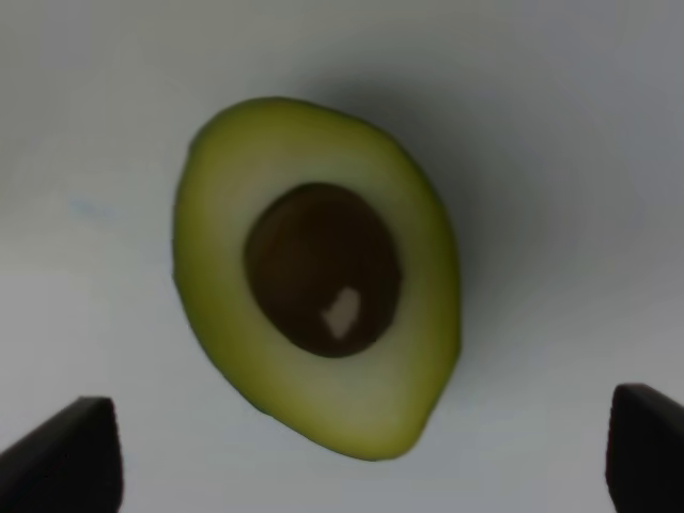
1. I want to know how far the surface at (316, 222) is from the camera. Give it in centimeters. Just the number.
13.9
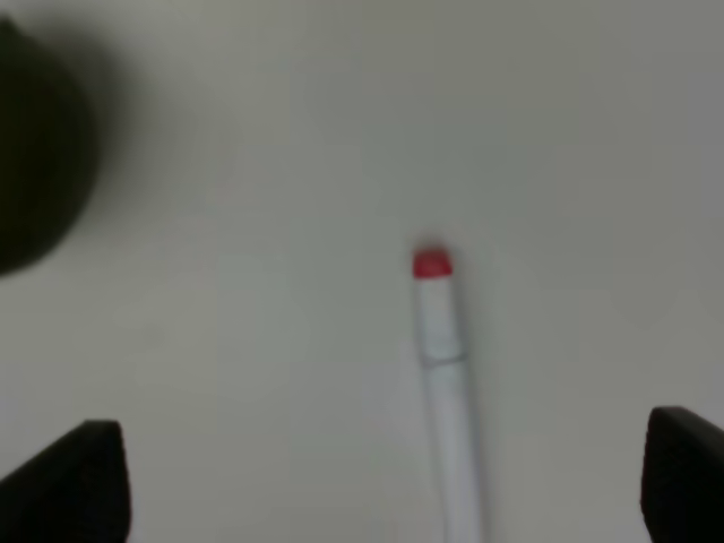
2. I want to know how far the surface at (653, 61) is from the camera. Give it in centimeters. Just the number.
21.7
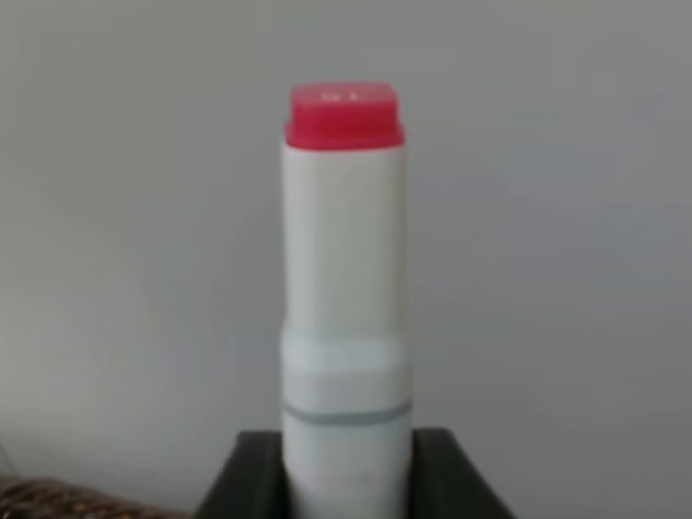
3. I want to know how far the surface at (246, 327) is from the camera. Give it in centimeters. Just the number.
36.6
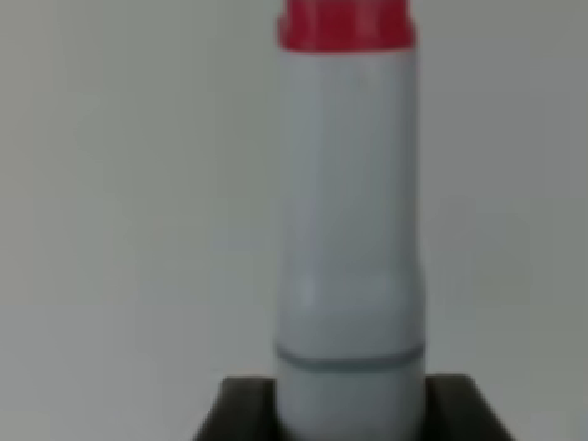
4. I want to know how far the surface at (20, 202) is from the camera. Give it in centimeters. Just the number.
27.3
